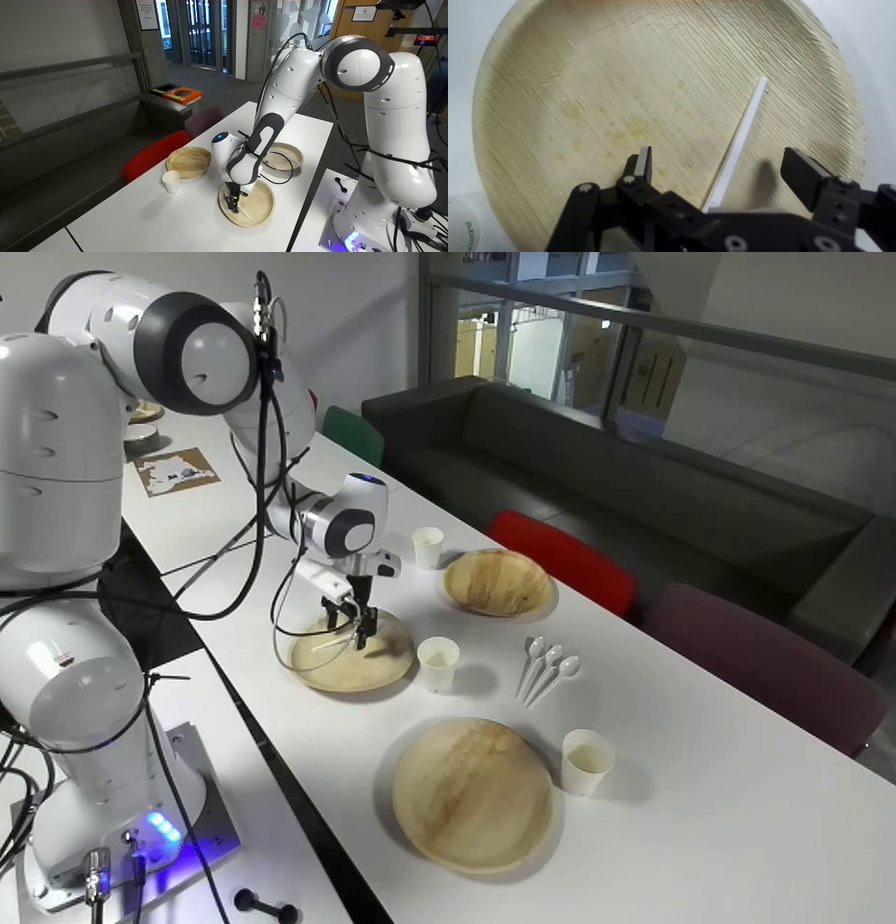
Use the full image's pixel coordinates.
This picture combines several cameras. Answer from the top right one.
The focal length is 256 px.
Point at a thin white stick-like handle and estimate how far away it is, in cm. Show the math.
Position in the image: (740, 140)
Edge pixels: (710, 207), (766, 79)
Apparent span = √((766 - 710)² + (207 - 79)²) = 140 px
Actual span ≈ 9.9 cm
Distance = focal length · actual span / apparent span = 256 · 9.9 / 140 = 18.1 cm
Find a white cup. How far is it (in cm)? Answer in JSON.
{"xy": [462, 224], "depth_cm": 18.4}
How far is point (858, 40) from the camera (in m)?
0.184
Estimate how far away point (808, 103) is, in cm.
17.3
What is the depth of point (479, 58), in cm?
19.1
